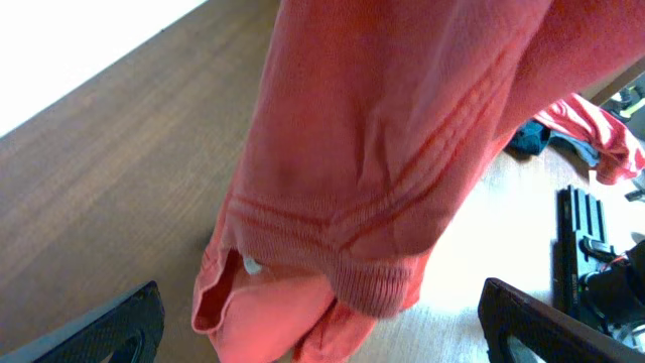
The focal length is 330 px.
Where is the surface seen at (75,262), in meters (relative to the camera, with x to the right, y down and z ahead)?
(-0.260, 0.084, 0.339)

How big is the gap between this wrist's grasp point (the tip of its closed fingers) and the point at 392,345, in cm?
32.3

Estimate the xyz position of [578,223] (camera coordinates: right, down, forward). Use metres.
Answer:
(0.405, 0.065, 0.513)

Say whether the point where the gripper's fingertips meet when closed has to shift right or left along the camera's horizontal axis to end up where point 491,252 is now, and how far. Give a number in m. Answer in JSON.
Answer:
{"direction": "right", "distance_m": 0.242}

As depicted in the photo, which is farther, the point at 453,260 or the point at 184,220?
the point at 453,260

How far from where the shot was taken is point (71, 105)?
17.18 inches

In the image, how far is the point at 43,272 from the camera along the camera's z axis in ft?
1.076

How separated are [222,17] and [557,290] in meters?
0.712

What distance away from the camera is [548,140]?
605 millimetres

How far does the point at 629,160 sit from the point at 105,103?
87.4 centimetres

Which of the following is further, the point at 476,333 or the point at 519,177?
the point at 519,177

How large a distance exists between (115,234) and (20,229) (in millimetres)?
91

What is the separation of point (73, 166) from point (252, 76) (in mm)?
288

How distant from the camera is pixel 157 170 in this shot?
0.415 metres

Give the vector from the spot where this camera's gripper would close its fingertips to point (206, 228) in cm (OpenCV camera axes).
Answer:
(-13.9, 2.1, 29.6)

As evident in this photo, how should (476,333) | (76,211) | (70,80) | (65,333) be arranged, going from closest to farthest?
(65,333) < (76,211) < (476,333) < (70,80)

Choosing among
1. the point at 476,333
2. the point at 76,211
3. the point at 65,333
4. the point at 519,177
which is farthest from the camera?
the point at 519,177

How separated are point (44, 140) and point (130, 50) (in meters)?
0.195

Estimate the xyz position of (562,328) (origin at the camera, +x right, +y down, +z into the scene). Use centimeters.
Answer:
(4.8, 2.9, 6.5)

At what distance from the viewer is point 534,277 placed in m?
0.461

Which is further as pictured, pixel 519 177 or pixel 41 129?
pixel 519 177

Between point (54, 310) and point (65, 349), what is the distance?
343mm

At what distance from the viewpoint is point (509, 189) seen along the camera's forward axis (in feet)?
1.783

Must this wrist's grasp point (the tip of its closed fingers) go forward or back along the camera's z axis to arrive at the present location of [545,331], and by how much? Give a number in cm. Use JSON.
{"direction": "back", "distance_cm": 2.7}

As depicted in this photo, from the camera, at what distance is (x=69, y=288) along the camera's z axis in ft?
1.068

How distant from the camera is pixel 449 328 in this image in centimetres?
39.5

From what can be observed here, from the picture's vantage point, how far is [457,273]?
43.7 cm
